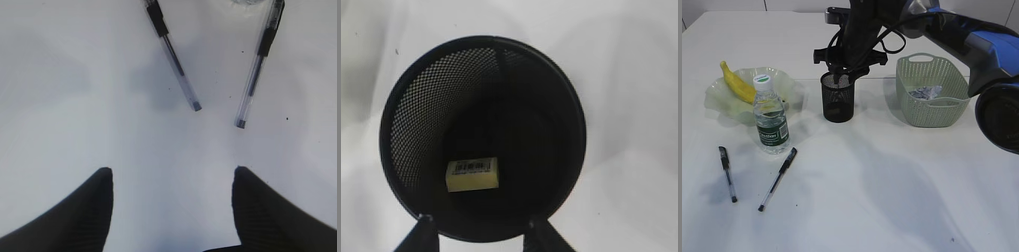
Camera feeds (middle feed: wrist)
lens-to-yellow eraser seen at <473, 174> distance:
9 in.
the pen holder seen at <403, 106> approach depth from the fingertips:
2 in.
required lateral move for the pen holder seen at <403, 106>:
Left.
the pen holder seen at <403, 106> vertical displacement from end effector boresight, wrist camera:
Up 1 in.
